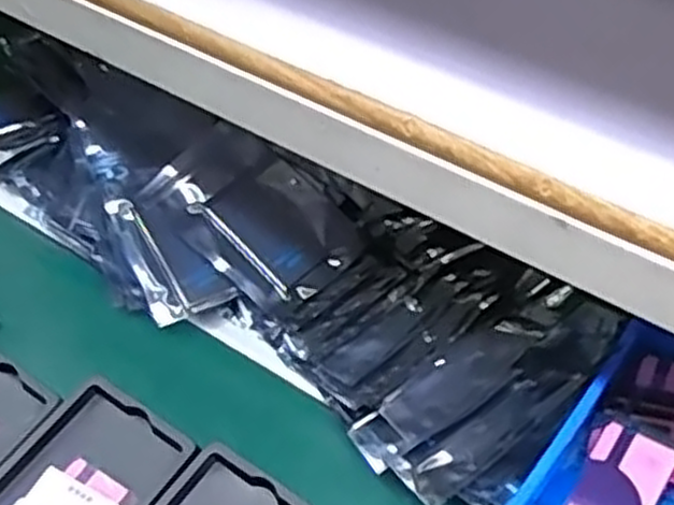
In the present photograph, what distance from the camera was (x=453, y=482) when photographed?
0.459 metres

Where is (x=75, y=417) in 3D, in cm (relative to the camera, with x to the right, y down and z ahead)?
(-16.7, 10.6, 53.9)

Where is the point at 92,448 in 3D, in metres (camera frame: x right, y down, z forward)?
(-0.154, 0.124, 0.530)

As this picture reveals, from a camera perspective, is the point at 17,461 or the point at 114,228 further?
the point at 114,228

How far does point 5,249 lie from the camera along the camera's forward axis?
61.7 centimetres

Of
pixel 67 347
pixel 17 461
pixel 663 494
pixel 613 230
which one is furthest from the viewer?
pixel 67 347

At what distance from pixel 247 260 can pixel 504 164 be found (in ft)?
0.864

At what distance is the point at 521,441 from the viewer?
471 millimetres

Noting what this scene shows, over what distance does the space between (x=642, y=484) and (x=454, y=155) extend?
0.232 m

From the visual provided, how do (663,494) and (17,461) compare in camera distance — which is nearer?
(663,494)

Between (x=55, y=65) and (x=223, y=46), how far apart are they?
322 mm

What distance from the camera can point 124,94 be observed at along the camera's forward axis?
2.134ft

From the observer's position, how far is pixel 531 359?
19.58 inches

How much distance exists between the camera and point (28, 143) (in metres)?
0.676

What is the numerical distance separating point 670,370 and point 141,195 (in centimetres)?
37.1

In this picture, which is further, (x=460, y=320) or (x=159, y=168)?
(x=159, y=168)

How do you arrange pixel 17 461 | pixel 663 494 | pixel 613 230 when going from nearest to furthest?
pixel 613 230
pixel 663 494
pixel 17 461

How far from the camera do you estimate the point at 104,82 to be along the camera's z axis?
659 millimetres

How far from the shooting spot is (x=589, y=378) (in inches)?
18.88

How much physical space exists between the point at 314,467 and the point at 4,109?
413 mm

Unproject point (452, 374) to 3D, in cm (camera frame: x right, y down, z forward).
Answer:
(6.8, 7.3, 50.8)

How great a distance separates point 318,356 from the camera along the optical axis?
1.762 ft

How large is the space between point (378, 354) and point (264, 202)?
0.149 metres
